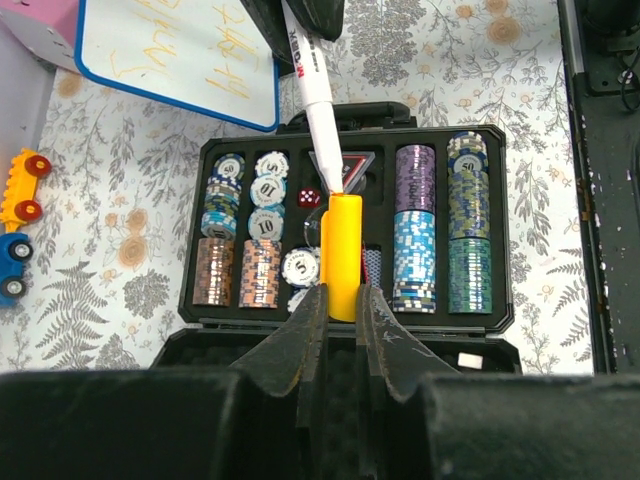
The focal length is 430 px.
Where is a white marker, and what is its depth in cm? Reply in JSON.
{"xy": [306, 45], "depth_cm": 13.7}
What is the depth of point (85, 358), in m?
0.510
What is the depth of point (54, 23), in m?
0.531
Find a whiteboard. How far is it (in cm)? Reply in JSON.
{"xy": [176, 50], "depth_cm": 45.0}
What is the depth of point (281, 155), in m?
0.473
